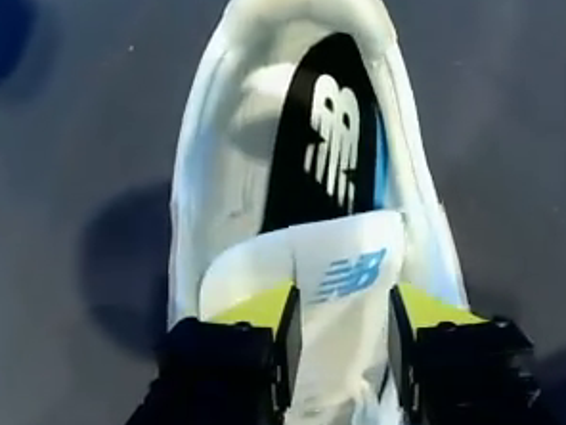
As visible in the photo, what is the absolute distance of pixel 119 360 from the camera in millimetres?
230

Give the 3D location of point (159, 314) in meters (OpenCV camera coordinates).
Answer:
(-0.073, 0.062, 0.227)

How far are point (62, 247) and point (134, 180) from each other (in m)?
0.068

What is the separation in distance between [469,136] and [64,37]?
26.6 cm

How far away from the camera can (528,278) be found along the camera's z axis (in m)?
0.224

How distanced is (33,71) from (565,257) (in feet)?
1.228

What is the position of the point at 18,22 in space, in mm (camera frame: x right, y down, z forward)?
(-195, -119, 219)

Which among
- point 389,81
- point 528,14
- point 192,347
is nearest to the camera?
point 192,347

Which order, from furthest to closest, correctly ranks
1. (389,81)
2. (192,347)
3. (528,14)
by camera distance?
1. (528,14)
2. (389,81)
3. (192,347)

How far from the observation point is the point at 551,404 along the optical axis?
229 millimetres

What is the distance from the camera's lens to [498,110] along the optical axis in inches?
8.56

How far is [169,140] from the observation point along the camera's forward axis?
0.222m

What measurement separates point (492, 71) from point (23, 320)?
35.1 cm

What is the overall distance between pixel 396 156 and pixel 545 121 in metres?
0.157

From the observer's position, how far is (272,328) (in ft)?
0.318

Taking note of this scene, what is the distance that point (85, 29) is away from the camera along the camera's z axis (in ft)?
0.717

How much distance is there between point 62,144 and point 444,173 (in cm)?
23.2

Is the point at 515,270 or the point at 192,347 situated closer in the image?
the point at 192,347

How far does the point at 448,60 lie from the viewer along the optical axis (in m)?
0.216

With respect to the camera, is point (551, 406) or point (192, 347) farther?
point (551, 406)

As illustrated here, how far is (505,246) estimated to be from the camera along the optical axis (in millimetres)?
222

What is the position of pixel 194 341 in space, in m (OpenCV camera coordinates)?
(-0.022, 0.032, 0.094)
